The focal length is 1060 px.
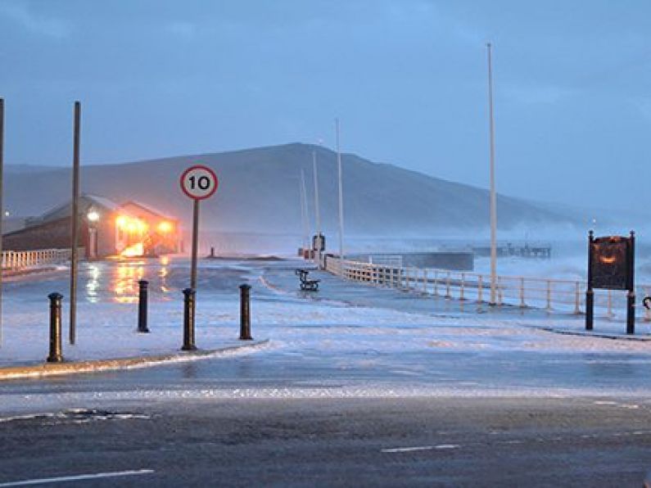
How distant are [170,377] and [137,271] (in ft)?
140

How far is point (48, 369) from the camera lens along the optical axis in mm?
14391

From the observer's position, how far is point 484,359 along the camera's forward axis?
17.2 m

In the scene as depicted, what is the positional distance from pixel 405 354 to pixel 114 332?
5.90 meters

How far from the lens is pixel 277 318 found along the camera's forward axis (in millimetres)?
25297

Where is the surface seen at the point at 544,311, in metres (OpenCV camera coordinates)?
(6.39, 1.97, 30.84)

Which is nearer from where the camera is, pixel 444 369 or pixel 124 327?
pixel 444 369

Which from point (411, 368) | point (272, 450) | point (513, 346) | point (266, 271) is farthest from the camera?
point (266, 271)

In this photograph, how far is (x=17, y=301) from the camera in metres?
30.0

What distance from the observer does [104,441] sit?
9.06 m

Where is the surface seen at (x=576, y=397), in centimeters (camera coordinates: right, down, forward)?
(294, 180, 1237)

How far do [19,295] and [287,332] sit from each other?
572 inches

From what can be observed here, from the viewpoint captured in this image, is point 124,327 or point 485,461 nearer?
point 485,461

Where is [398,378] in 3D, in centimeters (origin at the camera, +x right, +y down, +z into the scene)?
(97, 180, 1410)

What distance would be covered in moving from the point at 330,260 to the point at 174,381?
51.6m

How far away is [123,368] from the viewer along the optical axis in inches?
595

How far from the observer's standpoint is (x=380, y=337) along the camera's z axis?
2089 cm

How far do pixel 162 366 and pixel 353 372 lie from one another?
2796 mm

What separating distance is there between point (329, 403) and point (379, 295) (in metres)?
27.0

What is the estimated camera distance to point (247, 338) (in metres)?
19.0

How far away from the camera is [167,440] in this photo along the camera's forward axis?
9.16 m

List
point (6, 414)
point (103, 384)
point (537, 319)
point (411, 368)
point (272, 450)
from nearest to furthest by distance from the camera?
point (272, 450) < point (6, 414) < point (103, 384) < point (411, 368) < point (537, 319)

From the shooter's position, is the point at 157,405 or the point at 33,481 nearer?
the point at 33,481
